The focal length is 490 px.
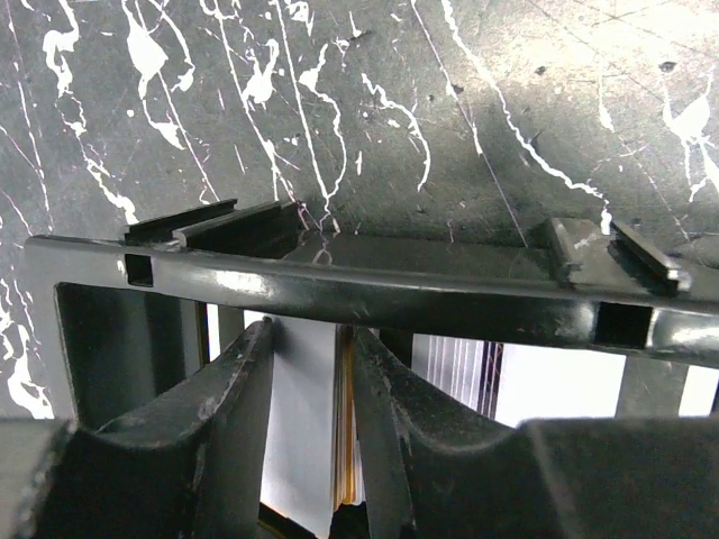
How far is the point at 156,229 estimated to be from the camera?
0.114 meters

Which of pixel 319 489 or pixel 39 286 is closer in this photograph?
pixel 39 286

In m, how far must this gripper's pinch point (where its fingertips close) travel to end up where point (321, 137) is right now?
0.064

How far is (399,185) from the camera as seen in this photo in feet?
0.517

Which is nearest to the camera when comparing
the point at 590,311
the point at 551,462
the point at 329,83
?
the point at 551,462

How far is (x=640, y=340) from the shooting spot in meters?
0.084

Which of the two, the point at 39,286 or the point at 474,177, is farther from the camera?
the point at 474,177

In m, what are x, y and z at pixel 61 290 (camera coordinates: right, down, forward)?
(-0.072, 0.005, 0.110)

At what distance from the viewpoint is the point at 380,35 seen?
148mm

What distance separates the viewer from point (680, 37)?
128 millimetres

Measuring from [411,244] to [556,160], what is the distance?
4.7 centimetres

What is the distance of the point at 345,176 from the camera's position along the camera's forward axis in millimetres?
162

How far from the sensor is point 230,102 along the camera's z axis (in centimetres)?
16.6

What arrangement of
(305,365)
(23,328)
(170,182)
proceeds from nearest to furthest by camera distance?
(305,365) → (170,182) → (23,328)

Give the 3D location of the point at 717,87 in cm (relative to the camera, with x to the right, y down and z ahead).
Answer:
(8.9, -4.6, 12.9)

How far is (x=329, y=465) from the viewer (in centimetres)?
14.1

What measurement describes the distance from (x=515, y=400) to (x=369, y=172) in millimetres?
81

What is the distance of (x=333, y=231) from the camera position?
168mm

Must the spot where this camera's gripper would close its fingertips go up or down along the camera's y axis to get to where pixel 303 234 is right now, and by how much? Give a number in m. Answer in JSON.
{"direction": "up", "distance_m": 0.031}

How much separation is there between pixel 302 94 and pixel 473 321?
104 millimetres

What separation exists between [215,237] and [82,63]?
120mm

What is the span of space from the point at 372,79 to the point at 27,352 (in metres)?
0.216

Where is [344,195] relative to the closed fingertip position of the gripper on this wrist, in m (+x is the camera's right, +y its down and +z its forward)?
(0.010, -0.044, 0.015)

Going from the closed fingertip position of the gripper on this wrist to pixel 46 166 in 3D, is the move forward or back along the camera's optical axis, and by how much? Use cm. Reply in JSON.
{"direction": "forward", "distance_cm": 4.9}

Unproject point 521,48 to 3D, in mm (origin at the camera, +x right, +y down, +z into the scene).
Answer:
(45, -61, 138)

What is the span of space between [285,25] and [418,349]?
0.361 feet
